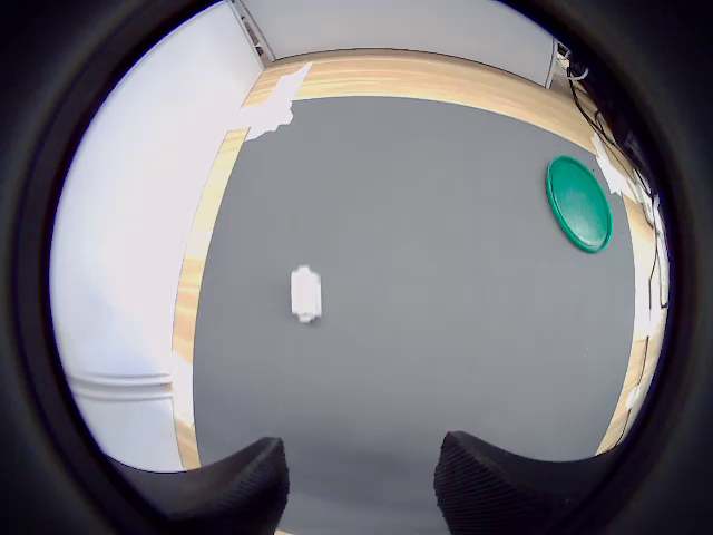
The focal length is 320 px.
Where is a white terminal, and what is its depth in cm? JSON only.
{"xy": [304, 294], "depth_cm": 17.9}
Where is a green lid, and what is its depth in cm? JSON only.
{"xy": [578, 202], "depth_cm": 17.9}
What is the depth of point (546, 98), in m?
0.21
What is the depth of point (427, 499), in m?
0.15
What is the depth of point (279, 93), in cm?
24.7
